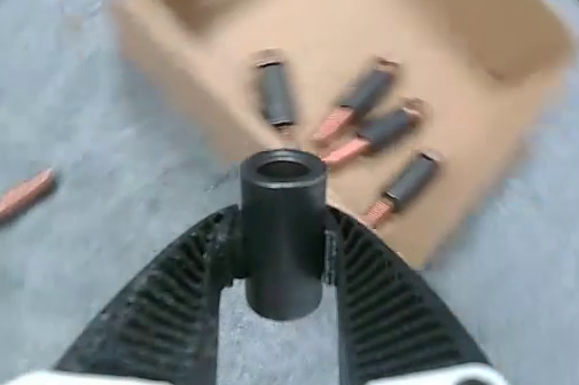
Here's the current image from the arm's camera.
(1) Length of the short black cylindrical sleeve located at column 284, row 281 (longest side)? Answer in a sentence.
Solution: Taking its longest dimension, the short black cylindrical sleeve located at column 284, row 281 measures about 43 millimeters.
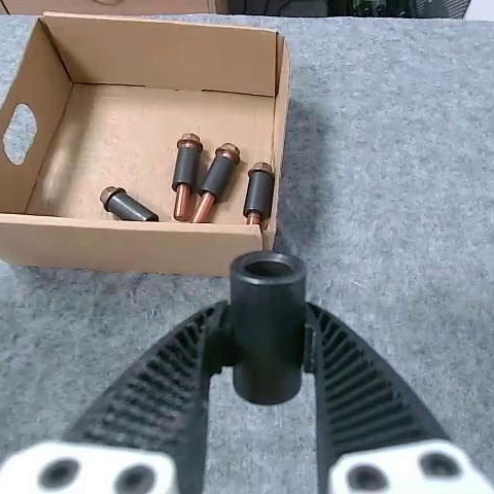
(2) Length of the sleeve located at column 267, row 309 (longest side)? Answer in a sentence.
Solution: Taking its longest dimension, the sleeve located at column 267, row 309 measures about 44 millimeters.
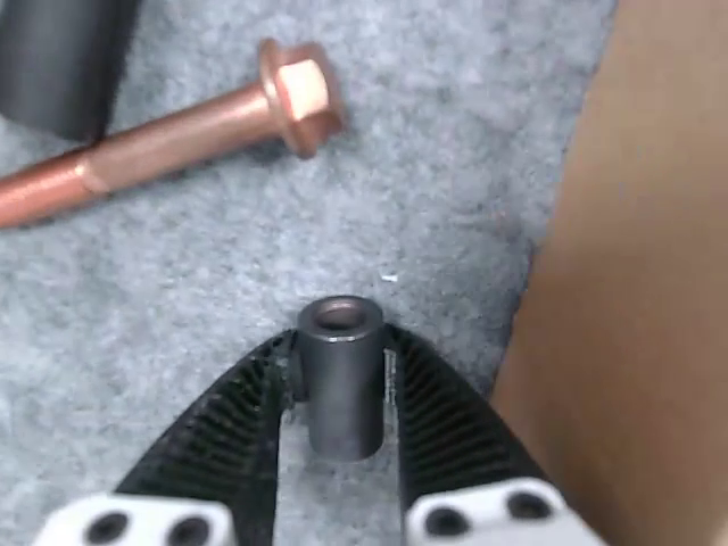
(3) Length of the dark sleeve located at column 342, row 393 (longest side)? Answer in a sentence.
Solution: Taking its longest dimension, the dark sleeve located at column 342, row 393 measures about 37 millimeters.
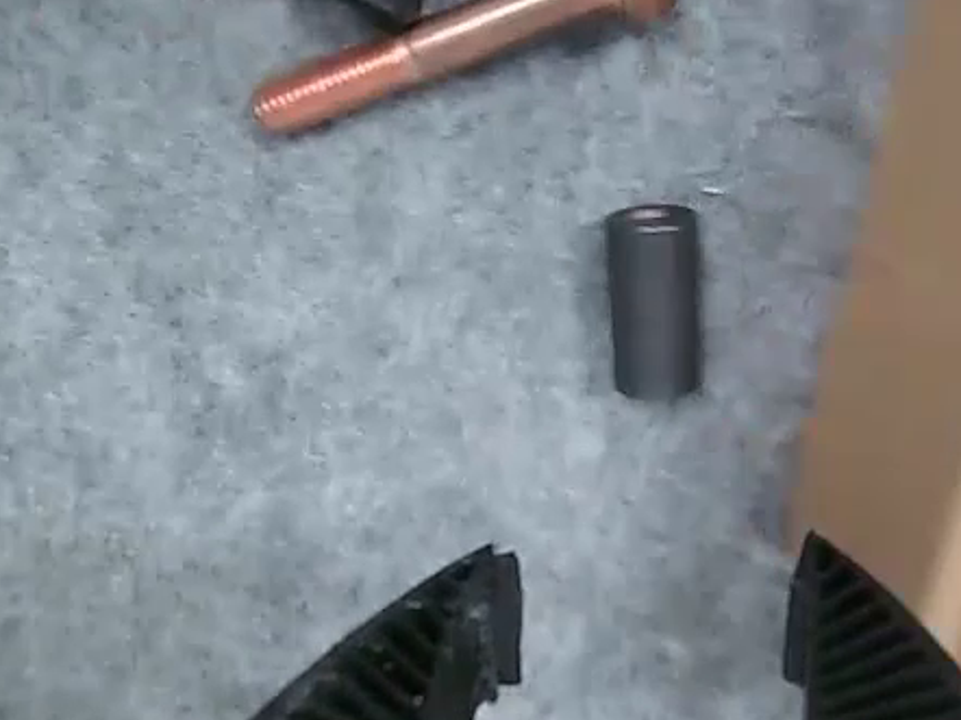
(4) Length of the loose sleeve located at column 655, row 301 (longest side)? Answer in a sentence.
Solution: Taking its longest dimension, the loose sleeve located at column 655, row 301 measures about 38 millimeters.
